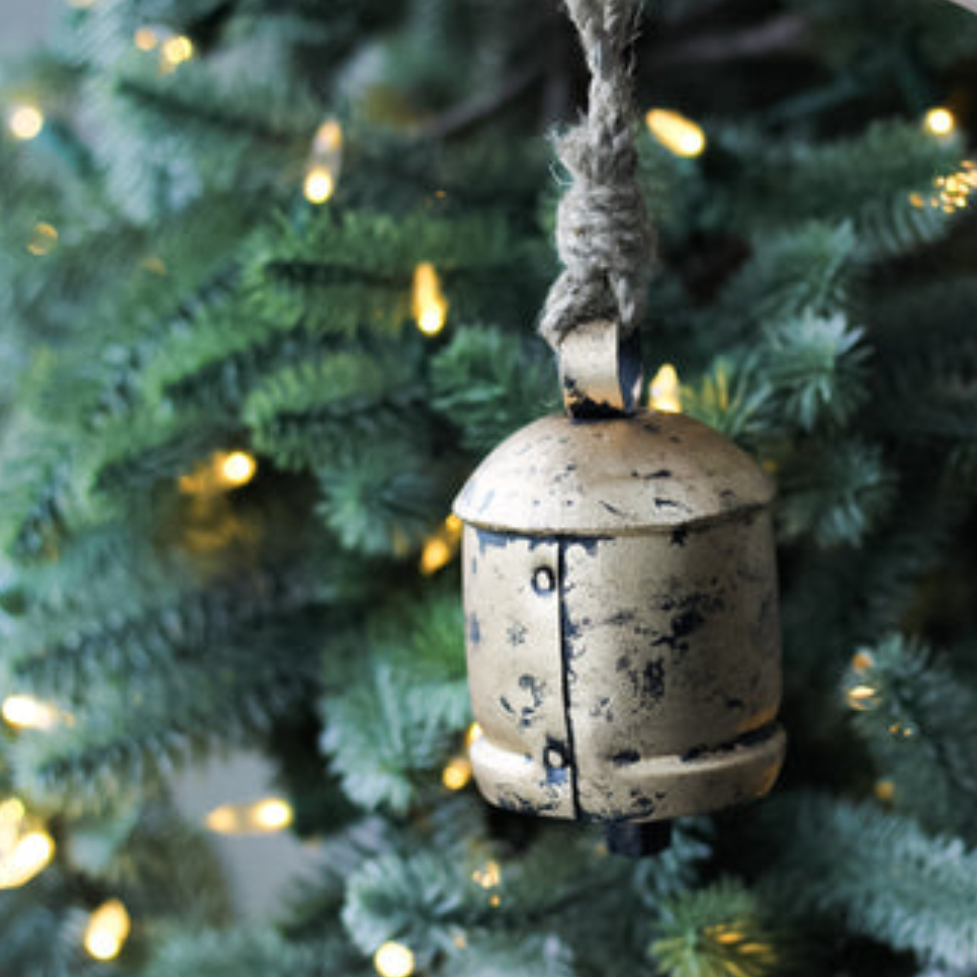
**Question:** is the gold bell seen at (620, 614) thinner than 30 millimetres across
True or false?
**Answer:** false

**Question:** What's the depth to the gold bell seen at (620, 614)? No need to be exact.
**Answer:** about 463 millimetres

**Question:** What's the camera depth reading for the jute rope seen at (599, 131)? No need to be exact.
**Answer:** about 479 millimetres

